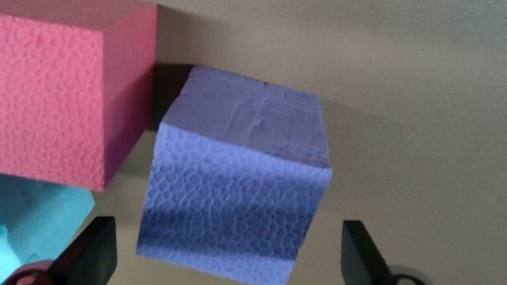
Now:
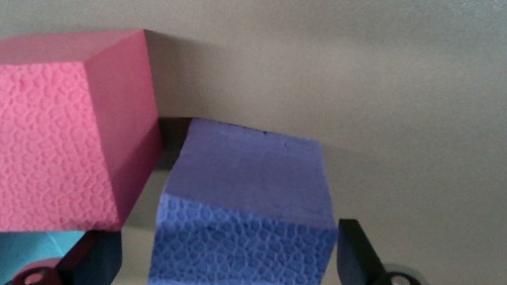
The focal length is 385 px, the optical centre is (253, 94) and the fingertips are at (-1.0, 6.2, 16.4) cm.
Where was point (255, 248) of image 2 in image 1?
[249, 183]
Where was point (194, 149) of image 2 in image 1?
[194, 90]
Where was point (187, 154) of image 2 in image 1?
[187, 94]
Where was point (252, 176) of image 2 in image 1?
[250, 118]
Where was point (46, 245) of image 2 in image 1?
[45, 185]
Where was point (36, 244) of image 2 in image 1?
[33, 183]
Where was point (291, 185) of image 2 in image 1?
[288, 129]
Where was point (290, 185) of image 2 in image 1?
[287, 129]
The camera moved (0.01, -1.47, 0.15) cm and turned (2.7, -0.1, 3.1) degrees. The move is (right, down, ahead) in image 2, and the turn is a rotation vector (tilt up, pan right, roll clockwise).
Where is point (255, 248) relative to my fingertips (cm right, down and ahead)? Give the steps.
Same point in image 1: (249, 183)
Lens distortion: small
Without the rotation = (249, 183) rotated by (-2.7, 0.1, -3.1) degrees = (255, 202)
Shift in y = 202 - 248 = -46 px
Pixels from centre = 202 - 94 = 108 px
Depth = (focal length · move down - pixels from centre · move ahead) / shift = (385 · (-1.47) - 108 · 0.15) / (-46) = (-565.95 - 16.2) / (-46) = -582.15 / (-46) = 12.7 cm
Right of the camera = (x - centre x) · depth / focal length = (255 - 253) · 12.7 / 385 = 0.1 cm
Down from the camera = (y - centre y) · depth / focal length = (248 - 94) · 12.7 / 385 = 5.1 cm
Offset = (right, down, depth) - fingertips = (0.1, 5.1, 12.7) - (-1.0, 6.2, 16.4) = (1.1, -1.1, -3.7) cm
Between the fingers? maybe
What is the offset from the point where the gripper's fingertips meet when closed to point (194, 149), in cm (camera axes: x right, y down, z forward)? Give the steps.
Same point in image 1: (194, 90)
Lens distortion: small
Without the rotation = (194, 90) rotated by (-2.7, 0.1, -3.1) degrees = (195, 111)
Shift in y = 111 - 149 = -38 px
Pixels from centre = 111 - 94 = 17 px
Depth = (focal length · move down - pixels from centre · move ahead) / shift = (385 · (-1.47) - 17 · 0.15) / (-38) = (-565.95 - 2.55) / (-38) = -568.5 / (-38) = 15.0 cm
Right of the camera = (x - centre x) · depth / focal length = (194 - 253) · 15.0 / 385 = -2.3 cm
Down from the camera = (y - centre y) · depth / focal length = (149 - 94) · 15.0 / 385 = 2.1 cm
Offset = (right, down, depth) - fingertips = (-2.3, 2.1, 15.0) - (-1.0, 6.2, 16.4) = (-1.3, -4.1, -1.4) cm
Between the fingers? no
